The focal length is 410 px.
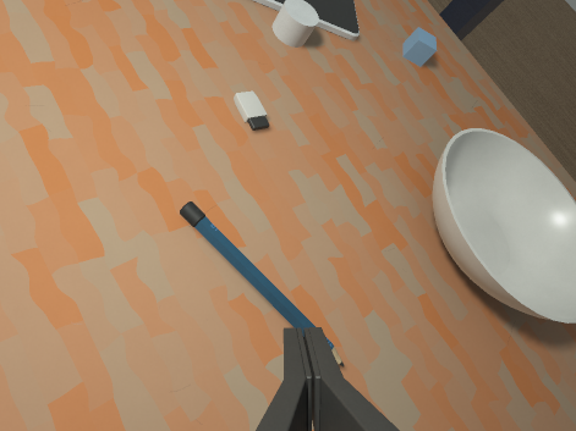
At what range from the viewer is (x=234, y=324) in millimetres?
233

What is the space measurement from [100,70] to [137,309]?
0.530 ft

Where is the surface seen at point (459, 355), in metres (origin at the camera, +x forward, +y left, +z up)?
(0.304, -0.117, -0.098)

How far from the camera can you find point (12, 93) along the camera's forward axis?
0.23 metres

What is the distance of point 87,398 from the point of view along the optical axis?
0.18 metres

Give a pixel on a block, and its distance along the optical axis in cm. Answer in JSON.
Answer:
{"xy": [420, 47], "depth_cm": 43.9}

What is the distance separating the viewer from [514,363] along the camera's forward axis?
0.33 metres

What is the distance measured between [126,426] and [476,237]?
303 mm

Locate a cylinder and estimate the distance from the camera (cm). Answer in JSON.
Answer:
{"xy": [295, 22], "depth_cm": 34.9}

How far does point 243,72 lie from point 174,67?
58 mm

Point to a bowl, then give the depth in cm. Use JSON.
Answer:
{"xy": [516, 228], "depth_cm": 39.2}

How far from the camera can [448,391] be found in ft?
0.94

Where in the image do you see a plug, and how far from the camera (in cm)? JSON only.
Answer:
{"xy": [251, 110], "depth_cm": 30.1}

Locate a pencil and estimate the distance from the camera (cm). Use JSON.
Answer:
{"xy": [247, 270], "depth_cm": 24.1}

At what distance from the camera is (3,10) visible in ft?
0.81

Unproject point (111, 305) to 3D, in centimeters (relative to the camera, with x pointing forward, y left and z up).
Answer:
(20.5, 9.1, -4.6)

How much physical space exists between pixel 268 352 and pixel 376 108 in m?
0.25

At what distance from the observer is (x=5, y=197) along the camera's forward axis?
0.20 metres

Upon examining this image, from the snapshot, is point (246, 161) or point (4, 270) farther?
point (246, 161)

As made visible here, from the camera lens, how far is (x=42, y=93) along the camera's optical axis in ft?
0.77
